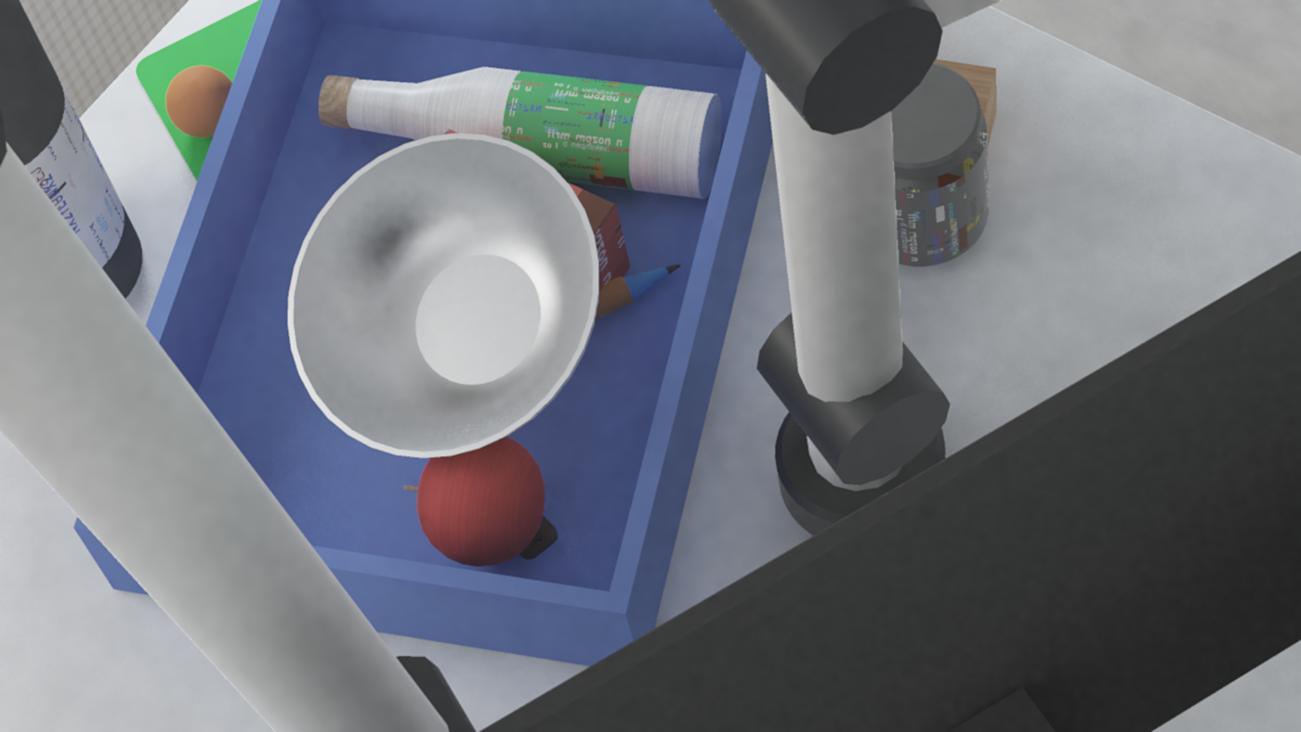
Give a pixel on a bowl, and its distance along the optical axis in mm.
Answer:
(443, 295), 1528 mm

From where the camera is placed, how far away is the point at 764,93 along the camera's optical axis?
62.61 inches

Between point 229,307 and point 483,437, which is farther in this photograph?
point 229,307

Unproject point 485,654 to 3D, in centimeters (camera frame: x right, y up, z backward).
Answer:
(-8.8, -15.4, -149.5)

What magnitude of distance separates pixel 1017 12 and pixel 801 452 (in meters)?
0.88

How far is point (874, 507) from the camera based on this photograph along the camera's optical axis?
96.2 centimetres

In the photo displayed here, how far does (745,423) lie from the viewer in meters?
1.55

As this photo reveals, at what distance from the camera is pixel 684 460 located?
1.51 m

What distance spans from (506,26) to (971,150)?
32.0 centimetres

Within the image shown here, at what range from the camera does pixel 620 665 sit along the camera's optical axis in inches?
37.16

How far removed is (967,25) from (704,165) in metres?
0.20

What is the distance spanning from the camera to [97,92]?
2248 millimetres

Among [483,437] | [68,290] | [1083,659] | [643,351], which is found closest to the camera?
[68,290]

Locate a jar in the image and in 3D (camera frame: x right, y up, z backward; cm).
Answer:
[939, 169], at (15.5, 10.5, -150.3)

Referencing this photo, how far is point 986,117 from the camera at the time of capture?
1.59m

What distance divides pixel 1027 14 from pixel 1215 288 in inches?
29.56

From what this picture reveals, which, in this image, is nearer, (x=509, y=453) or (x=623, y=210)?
(x=509, y=453)

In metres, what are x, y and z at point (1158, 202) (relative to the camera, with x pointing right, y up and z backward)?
(0.287, 0.092, -1.588)

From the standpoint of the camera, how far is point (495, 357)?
1508 mm
